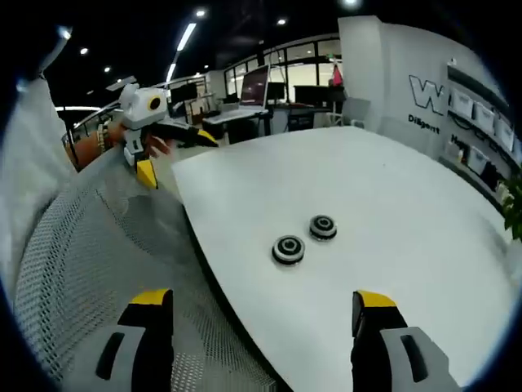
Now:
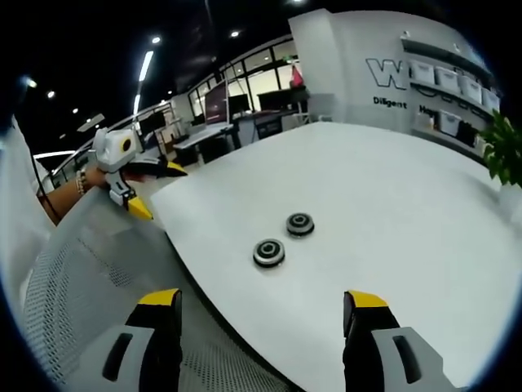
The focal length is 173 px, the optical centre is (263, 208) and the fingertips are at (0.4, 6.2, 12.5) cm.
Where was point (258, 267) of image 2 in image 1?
[275, 262]
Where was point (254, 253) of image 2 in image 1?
[274, 247]
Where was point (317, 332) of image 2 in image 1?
[325, 344]
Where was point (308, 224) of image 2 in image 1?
[332, 229]
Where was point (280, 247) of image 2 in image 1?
[301, 246]
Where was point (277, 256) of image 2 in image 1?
[297, 254]
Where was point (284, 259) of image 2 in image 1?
[303, 259]
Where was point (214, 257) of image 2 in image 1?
[231, 243]
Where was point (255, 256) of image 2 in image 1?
[275, 250]
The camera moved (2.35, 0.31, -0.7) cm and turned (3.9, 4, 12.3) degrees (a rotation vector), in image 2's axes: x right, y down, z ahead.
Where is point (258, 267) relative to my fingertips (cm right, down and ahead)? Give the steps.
Same point in image 1: (275, 262)
Lens distortion: too large to triangulate
Depth ≈ 22.3 cm
Right of the camera ≈ -0.7 cm
Down from the camera ≈ 8.0 cm
Offset = (right, down, depth) - fingertips = (-0.7, 8.0, 22.3) - (0.4, 6.2, 12.5) = (-1.1, 1.8, 9.8) cm
Between the fingers? no
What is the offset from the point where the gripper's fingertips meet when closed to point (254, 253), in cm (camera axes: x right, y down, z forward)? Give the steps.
Same point in image 1: (274, 247)
Lens distortion: small
With the camera's turn undone = (274, 247) rotated by (-3.9, -4, -12.3) degrees = (272, 257)
Disparity in x = 272 - 254 = 18 px
Pixels from centre = 272 - 263 = 9 px
Depth = (focal length * move right - pixels from centre * move ahead) / disparity = (173 * 2.35 - 9 * (-0.7)) / 18 = (406.55 - (-6.3)) / 18 = 412.85 / 18 = 22.9 cm
Right of the camera ≈ -1.1 cm
Down from the camera ≈ 6.2 cm
Offset = (right, down, depth) - fingertips = (-1.1, 6.2, 22.9) - (0.4, 6.2, 12.5) = (-1.5, 0.0, 10.4) cm
Between the fingers? no
